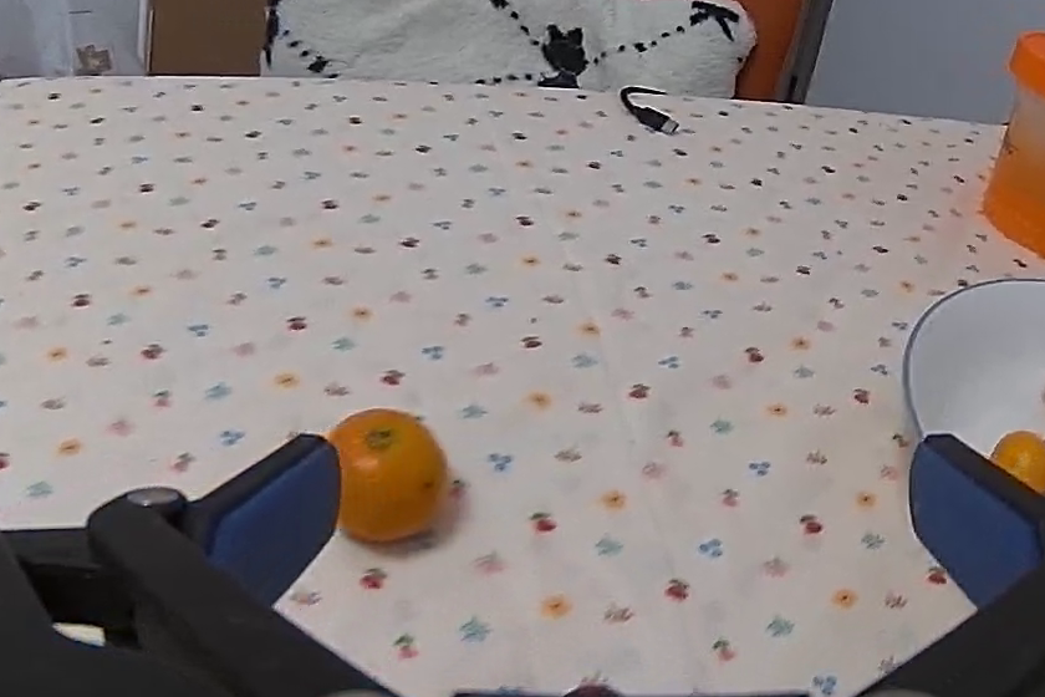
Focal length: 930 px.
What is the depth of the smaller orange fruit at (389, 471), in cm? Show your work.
True span ≈ 3.7 cm
Endpoints: (380, 409), (399, 539)
Span in the image = √((399 - 380)² + (539 - 409)²) = 131 px
Depth = focal length · true span / span in the image = 930 · 3.7 / 131 = 26.3 cm
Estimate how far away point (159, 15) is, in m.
1.47
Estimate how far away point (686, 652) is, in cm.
24.0
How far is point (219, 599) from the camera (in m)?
0.07
